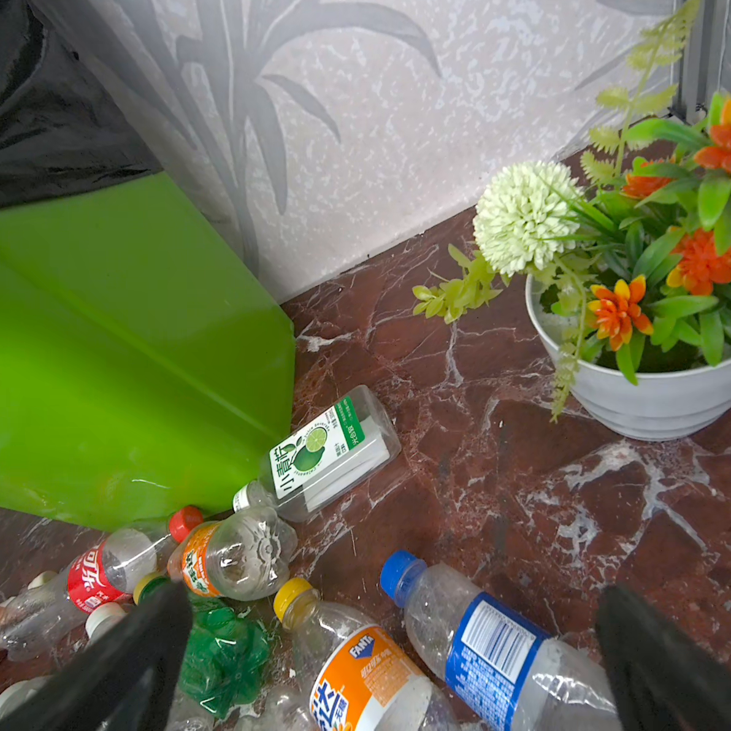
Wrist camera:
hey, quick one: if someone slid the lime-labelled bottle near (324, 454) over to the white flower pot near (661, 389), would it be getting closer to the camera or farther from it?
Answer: Closer.
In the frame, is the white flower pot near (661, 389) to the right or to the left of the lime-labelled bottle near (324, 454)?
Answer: Right.
